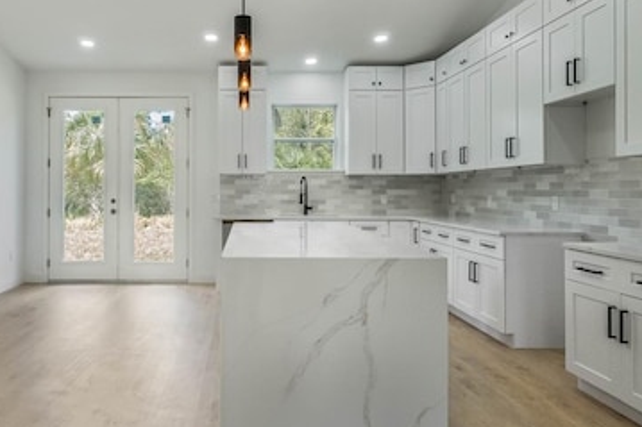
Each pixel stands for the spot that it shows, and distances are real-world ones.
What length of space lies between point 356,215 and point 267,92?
1.90m

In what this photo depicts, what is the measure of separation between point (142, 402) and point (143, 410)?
10cm

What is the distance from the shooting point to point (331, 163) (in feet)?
21.1

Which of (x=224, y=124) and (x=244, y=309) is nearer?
(x=244, y=309)

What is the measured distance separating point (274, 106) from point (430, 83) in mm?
1877

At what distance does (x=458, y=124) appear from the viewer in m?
5.28

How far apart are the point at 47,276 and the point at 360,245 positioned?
492 cm

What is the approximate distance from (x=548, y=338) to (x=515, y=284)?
1.51 feet

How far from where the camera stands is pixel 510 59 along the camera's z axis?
4292 mm

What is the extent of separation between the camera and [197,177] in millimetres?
6178

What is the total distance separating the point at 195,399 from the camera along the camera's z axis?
9.07ft

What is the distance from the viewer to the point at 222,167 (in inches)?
230

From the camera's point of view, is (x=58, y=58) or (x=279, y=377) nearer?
(x=279, y=377)

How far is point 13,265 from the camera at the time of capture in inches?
217

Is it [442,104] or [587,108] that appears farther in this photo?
[442,104]

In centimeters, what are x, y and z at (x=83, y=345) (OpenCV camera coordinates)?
(-182, 100, 358)

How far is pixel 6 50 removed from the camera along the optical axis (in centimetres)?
513

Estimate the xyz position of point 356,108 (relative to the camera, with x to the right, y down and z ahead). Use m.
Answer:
(0.38, -1.26, 5.95)

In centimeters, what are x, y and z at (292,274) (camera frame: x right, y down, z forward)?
(-14, 27, 222)

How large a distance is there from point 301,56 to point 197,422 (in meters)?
4.34

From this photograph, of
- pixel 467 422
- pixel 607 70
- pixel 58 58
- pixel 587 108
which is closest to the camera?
pixel 467 422

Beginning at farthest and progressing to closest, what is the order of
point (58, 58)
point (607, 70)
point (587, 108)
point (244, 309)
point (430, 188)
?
point (430, 188) > point (58, 58) > point (587, 108) > point (607, 70) > point (244, 309)

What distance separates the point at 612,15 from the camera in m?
3.09
